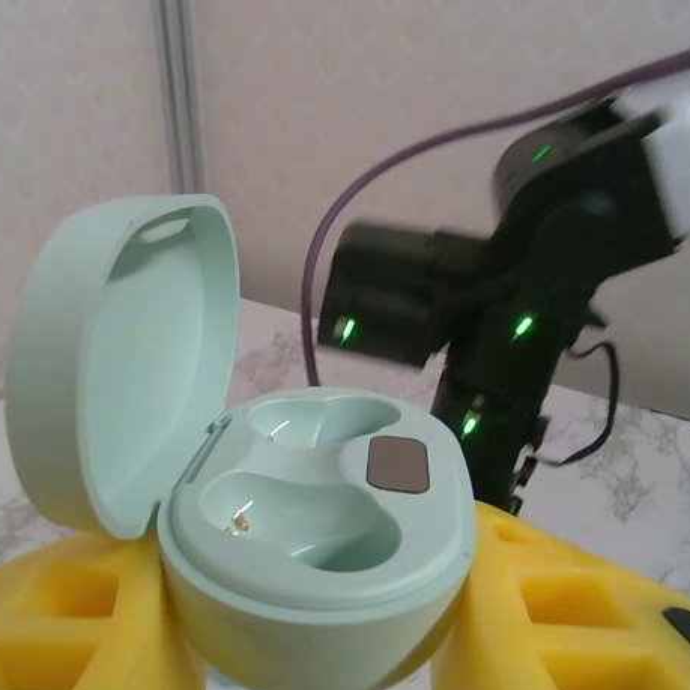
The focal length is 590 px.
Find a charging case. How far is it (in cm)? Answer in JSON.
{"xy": [310, 514], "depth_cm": 7.4}
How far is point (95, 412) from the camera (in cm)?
7.2
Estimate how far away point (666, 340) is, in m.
0.65
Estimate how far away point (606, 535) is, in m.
0.48
